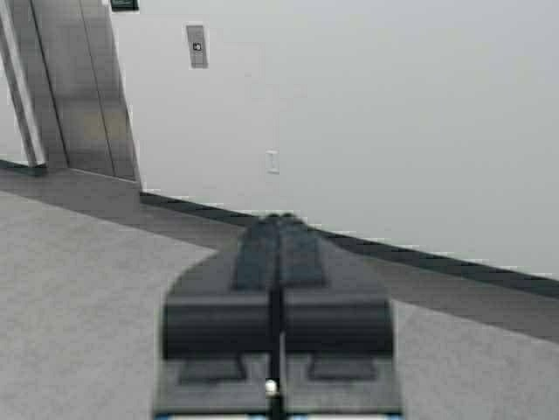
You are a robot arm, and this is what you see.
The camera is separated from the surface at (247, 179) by 2.9 m.
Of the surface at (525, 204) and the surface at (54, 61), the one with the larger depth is the surface at (54, 61).
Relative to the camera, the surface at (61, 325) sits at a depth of 2.2 m.
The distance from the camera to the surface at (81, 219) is 3.2 m.
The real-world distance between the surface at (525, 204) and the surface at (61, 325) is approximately 1.8 m.
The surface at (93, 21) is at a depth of 3.5 m.
